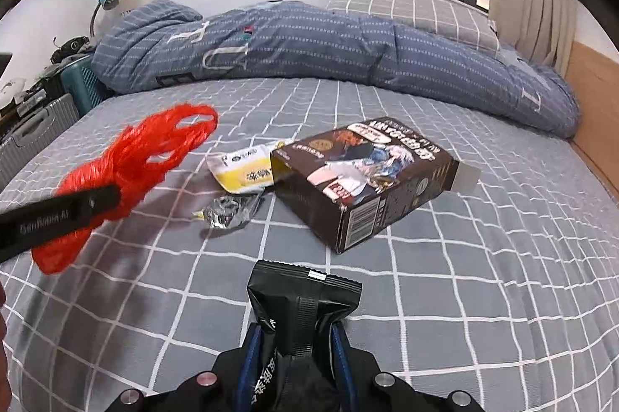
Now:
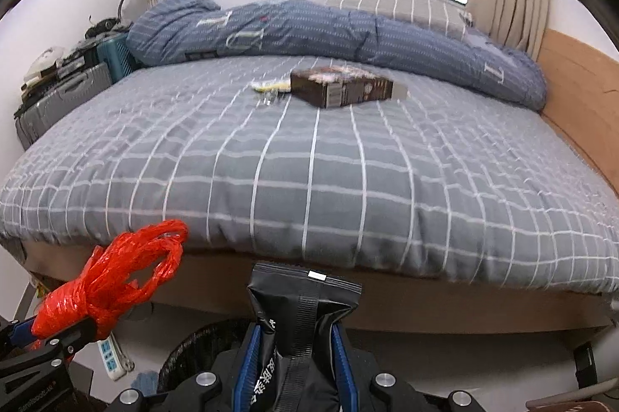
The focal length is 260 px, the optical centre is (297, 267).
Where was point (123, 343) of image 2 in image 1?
out of view
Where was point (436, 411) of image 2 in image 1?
on the gripper
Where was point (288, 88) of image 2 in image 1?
[267, 175]
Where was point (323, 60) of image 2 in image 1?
[326, 86]
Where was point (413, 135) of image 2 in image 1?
[498, 325]
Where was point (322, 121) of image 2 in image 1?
hidden
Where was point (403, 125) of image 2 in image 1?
[481, 288]
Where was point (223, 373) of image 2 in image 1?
on the gripper
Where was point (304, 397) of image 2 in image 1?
on the gripper
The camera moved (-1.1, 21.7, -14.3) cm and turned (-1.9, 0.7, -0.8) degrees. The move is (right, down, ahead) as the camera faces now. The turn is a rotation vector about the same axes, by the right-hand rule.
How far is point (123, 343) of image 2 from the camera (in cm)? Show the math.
In image 1: out of view, so can't triangulate
Depth by eye ≈ 63.1 cm
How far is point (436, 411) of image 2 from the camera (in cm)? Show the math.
In image 1: it moves with the camera, so can't triangulate
Depth by eye ≈ 6.3 cm
